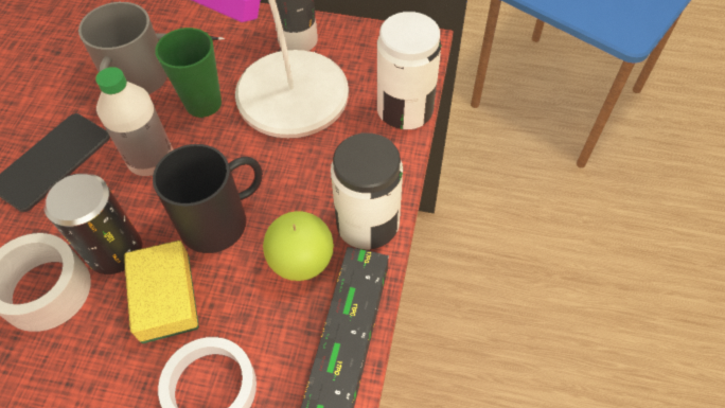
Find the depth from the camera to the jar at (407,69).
The depth is 0.756 m.
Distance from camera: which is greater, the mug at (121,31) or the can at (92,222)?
That's the mug.
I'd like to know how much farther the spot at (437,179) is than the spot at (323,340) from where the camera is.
Something like 0.973 m.
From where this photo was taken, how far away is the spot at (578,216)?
I'd say 1.764 m.
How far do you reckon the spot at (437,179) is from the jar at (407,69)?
approx 0.896 m
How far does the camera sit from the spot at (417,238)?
It's about 1.735 m away.
